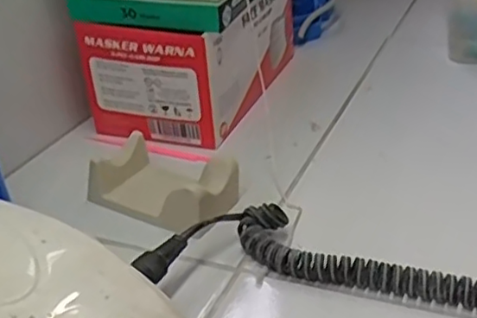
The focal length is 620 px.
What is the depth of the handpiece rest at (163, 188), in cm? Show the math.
Edge pixels: (89, 163), (235, 204)
Real span ≈ 9.5 cm
Apparent span = √((235 - 89)² + (204 - 163)²) = 152 px
Distance from the camera = focal length × real span / apparent span = 620 × 9.5 / 152 = 38.8 cm
